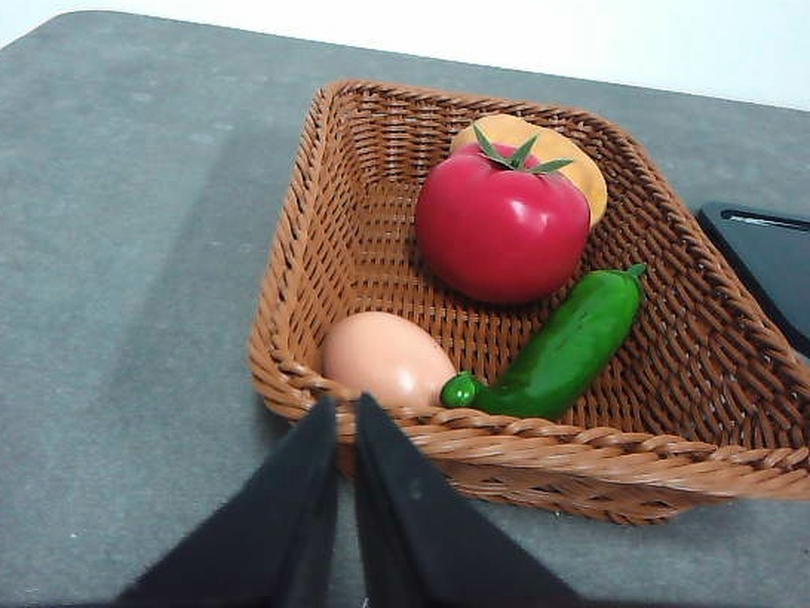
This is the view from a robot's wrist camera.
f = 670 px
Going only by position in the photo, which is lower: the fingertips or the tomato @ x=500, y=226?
the fingertips
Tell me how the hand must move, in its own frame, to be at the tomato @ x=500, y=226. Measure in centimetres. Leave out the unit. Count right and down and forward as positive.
(+6.8, +2.3, +18.1)
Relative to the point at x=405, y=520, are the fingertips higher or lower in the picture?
higher
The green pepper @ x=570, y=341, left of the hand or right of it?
right
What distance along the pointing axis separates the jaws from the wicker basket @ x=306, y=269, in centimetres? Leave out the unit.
13.8
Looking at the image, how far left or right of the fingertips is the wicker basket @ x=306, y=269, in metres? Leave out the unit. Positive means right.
-0.017
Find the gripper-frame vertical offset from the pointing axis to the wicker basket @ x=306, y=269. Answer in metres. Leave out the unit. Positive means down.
+0.026
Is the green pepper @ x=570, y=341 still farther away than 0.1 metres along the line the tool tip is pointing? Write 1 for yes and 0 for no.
1
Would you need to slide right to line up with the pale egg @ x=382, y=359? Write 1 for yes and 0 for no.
1
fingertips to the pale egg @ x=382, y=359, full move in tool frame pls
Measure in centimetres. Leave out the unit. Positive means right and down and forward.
(+1.2, +5.0, +10.8)
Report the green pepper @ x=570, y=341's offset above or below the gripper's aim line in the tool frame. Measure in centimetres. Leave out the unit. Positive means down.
+6.0
